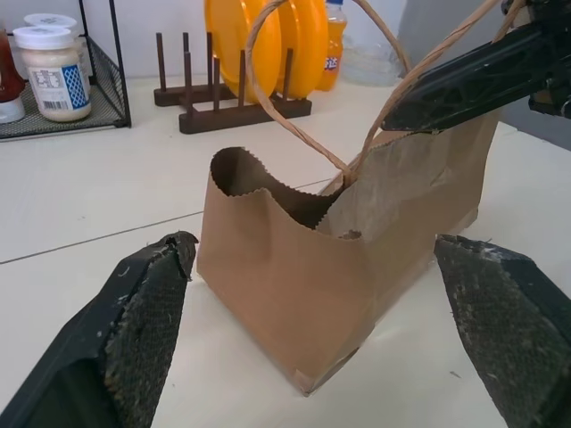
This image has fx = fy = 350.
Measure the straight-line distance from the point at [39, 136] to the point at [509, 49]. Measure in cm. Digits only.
46.4
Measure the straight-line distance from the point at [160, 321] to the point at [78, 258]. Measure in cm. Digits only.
23.0
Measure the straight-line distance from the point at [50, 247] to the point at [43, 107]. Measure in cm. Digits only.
25.1
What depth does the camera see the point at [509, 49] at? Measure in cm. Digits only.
13.7
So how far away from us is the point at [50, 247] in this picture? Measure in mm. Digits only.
272
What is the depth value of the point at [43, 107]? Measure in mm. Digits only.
429
